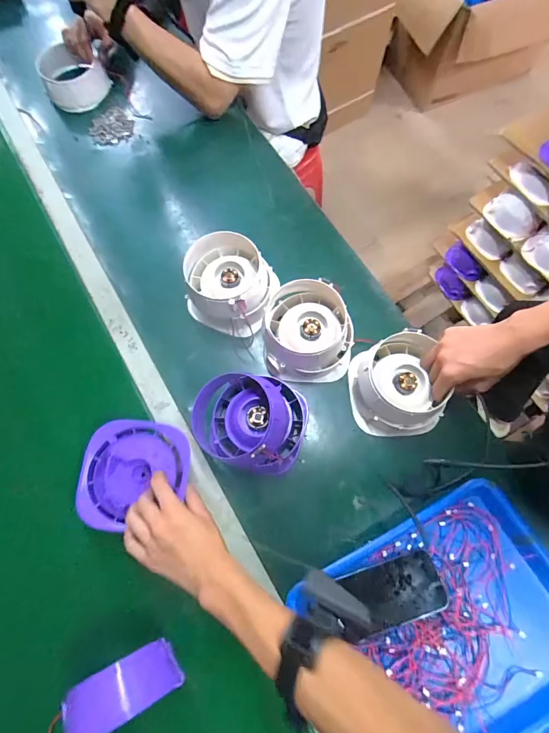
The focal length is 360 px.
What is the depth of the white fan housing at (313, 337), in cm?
57.5
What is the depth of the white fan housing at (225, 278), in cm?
59.1
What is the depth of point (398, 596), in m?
0.470
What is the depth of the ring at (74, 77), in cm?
73.2
